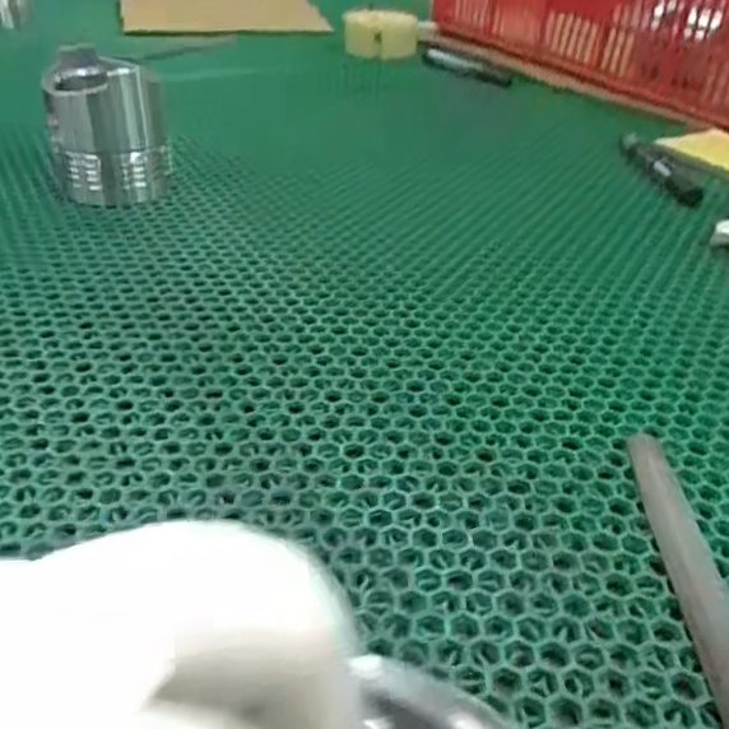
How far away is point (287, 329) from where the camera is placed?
42.6 centimetres

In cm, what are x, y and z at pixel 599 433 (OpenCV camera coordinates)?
(11.3, 3.4, 35.8)

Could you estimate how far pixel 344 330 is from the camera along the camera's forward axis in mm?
430

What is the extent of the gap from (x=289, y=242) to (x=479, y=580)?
0.308 metres

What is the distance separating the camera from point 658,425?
0.365 meters

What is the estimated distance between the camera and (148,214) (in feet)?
1.805

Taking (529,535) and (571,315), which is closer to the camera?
(529,535)

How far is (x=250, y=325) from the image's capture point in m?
0.431

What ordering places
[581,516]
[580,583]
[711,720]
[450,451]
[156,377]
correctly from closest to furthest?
[711,720], [580,583], [581,516], [450,451], [156,377]

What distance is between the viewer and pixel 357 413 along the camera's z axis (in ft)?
1.198

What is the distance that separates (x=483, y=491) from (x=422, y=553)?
0.153ft

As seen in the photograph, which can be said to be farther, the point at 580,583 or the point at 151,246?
the point at 151,246

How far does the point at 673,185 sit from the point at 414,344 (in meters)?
0.326

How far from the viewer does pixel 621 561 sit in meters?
0.293

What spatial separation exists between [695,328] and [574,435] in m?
0.139

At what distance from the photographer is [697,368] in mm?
405

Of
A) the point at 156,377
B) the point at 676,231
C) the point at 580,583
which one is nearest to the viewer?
the point at 580,583

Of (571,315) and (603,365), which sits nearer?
(603,365)

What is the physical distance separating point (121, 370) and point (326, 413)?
0.376ft

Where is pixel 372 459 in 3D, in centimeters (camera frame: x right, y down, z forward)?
(0.4, 4.3, 33.7)

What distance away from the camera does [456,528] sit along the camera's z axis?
0.306 meters

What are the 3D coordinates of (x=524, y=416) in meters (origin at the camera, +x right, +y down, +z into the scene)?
(0.079, 0.026, 0.368)

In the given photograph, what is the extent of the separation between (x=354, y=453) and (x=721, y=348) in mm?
227
